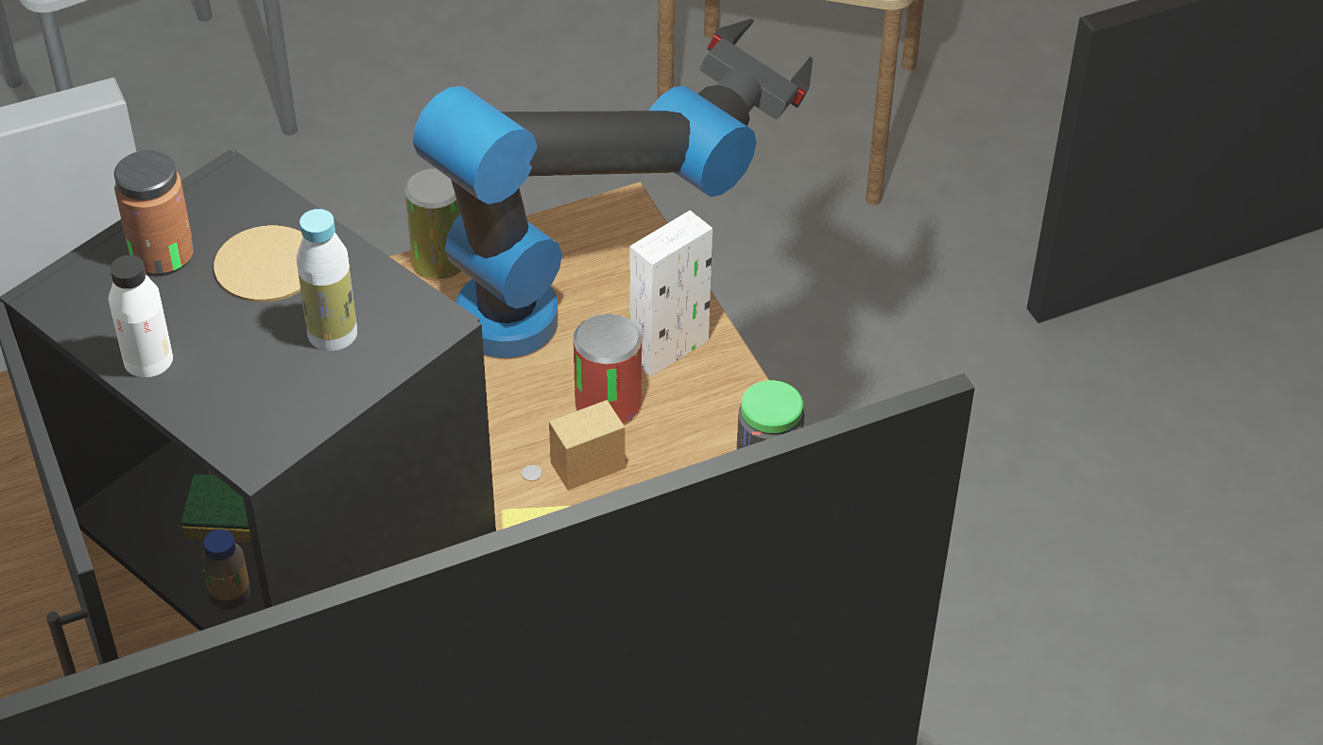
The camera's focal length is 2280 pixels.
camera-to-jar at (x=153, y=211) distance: 2.14m
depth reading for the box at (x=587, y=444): 2.41m
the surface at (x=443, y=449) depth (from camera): 2.23m
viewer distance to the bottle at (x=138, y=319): 2.05m
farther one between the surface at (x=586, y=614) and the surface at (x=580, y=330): The surface at (x=580, y=330)
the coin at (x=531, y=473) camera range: 2.47m
